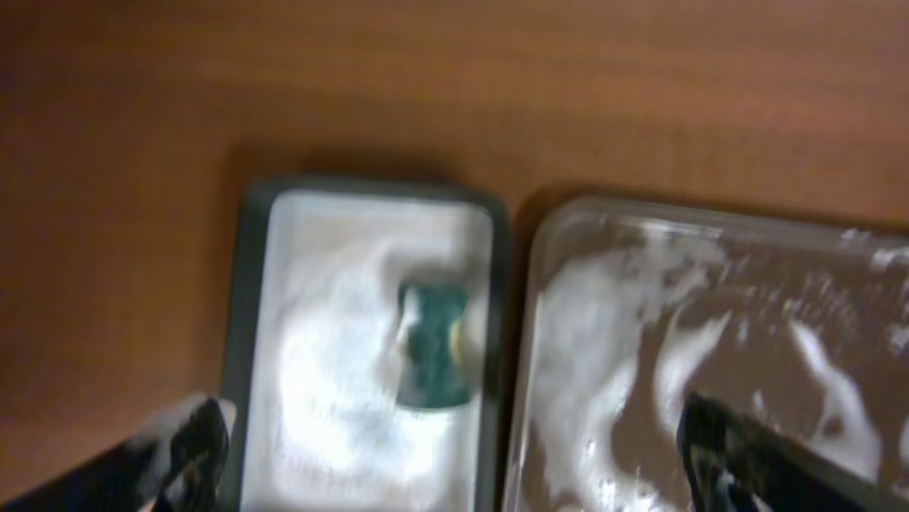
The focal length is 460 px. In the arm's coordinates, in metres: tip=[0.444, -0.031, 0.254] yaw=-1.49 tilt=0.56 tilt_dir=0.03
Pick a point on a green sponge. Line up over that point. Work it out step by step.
Green sponge: at (433, 346)
Where the gripper would land: (441, 339)
Gap right in the picture ≈ -0.005 m
Gap up in the picture ≈ -0.005 m
Picture right, in the arm's axes = (cos(yaw), sin(yaw)) = (cos(-1.49), sin(-1.49)) = (0.081, -0.997)
Picture up, in the arm's axes = (-sin(yaw), cos(yaw)) = (0.997, 0.081)
Move = gap right * picture right + gap up * picture up = -0.005 * (0.081, -0.997) + (-0.005) * (0.997, 0.081) = (-0.005, 0.005) m
Target = tip + move = (0.444, -0.031) + (-0.005, 0.005) = (0.439, -0.026) m
Length of the move = sqrt((-0.005)^2 + 0.005^2) = 0.007 m
Lined up already (within 0.02 m)? 0.007 < 0.02, so yes
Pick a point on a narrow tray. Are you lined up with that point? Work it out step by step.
Narrow tray: at (245, 357)
Where the gripper would land: (441, 339)
Gap right in the picture ≈ -0.145 m
Gap up in the picture ≈ -0.016 m
Picture right, in the arm's axes = (cos(yaw), sin(yaw)) = (cos(-1.49), sin(-1.49)) = (0.081, -0.997)
Picture up, in the arm's axes = (-sin(yaw), cos(yaw)) = (0.997, 0.081)
Move = gap right * picture right + gap up * picture up = -0.145 * (0.081, -0.997) + (-0.016) * (0.997, 0.081) = (-0.028, 0.143) m
Target = tip + move = (0.444, -0.031) + (-0.028, 0.143) = (0.416, 0.112) m
Length of the move = sqrt((-0.028)^2 + 0.143^2) = 0.146 m
Lined up (within 0.02 m)? 0.146 >= 0.02, so no
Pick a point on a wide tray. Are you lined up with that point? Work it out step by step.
Wide tray: at (533, 357)
Where the gripper would land: (441, 339)
Gap right in the picture ≈ 0.070 m
Gap up in the picture ≈ -0.016 m
Picture right, in the arm's axes = (cos(yaw), sin(yaw)) = (cos(-1.49), sin(-1.49)) = (0.081, -0.997)
Picture up, in the arm's axes = (-sin(yaw), cos(yaw)) = (0.997, 0.081)
Move = gap right * picture right + gap up * picture up = 0.070 * (0.081, -0.997) + (-0.016) * (0.997, 0.081) = (-0.010, -0.071) m
Target = tip + move = (0.444, -0.031) + (-0.010, -0.071) = (0.434, -0.102) m
Length of the move = sqrt((-0.010)^2 + (-0.071)^2) = 0.072 m
Lined up (within 0.02 m)? 0.072 >= 0.02, so no
